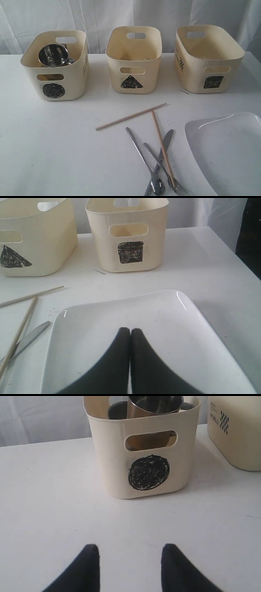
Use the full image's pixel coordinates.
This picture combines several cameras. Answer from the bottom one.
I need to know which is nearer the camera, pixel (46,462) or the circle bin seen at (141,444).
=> The circle bin seen at (141,444).
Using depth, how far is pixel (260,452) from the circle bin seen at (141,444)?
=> 224 mm.
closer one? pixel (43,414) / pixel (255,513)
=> Pixel (255,513).
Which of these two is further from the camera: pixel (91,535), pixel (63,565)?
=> Pixel (91,535).
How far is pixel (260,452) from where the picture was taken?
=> 476 mm.
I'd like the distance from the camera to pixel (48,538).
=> 383 mm.
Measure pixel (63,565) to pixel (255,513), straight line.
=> 378 mm.
